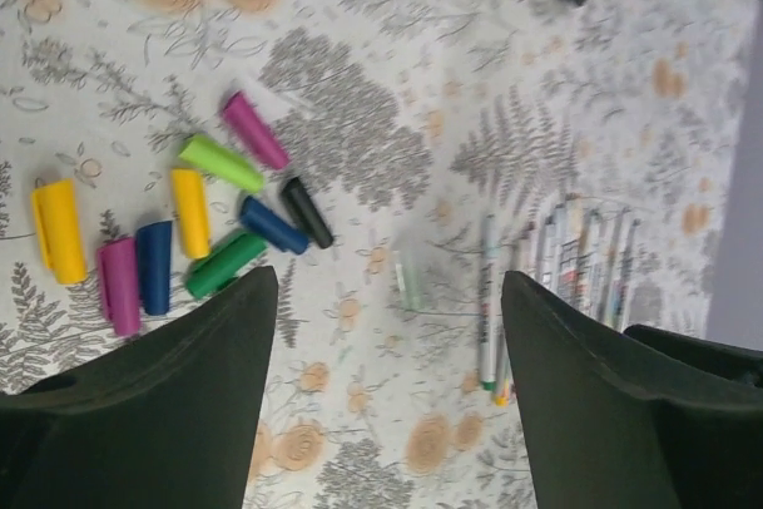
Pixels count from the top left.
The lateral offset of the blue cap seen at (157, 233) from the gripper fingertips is 104 millimetres to the left.
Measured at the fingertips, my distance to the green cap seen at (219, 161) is 135 millimetres.
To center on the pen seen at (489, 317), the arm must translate right.
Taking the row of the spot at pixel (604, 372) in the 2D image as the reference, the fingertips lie above it.
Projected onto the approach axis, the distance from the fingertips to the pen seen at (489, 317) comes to 116 millimetres.
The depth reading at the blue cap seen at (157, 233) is 233 millimetres.
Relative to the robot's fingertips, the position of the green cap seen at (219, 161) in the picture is higher.
